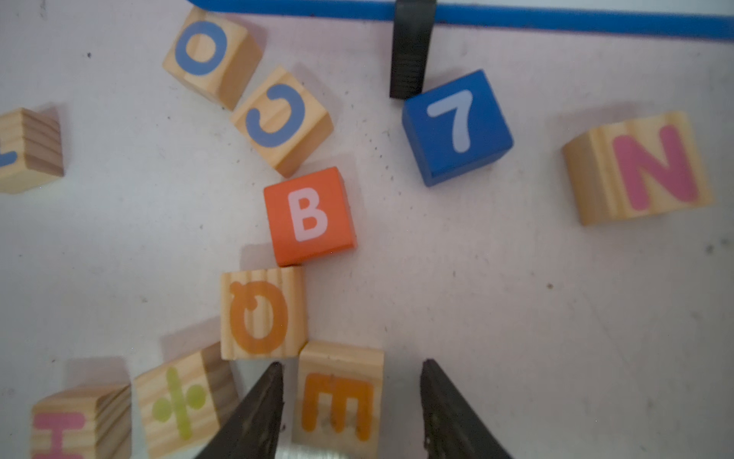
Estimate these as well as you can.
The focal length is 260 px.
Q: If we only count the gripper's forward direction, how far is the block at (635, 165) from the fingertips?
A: 2.5 cm along the approach axis.
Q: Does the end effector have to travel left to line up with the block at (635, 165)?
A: No.
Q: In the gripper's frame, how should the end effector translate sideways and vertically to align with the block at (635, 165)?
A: Move the gripper 9.3 cm to the right and 6.7 cm up.
